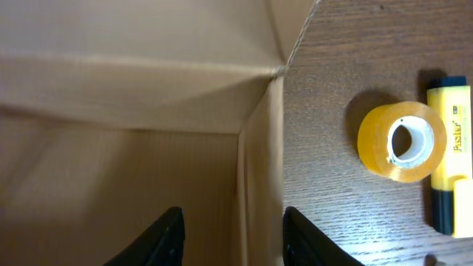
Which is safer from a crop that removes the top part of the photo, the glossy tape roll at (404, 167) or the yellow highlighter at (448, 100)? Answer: The glossy tape roll.
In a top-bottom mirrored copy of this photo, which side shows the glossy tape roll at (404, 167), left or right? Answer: Right.
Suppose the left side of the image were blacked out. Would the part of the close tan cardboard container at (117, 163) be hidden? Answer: Yes.
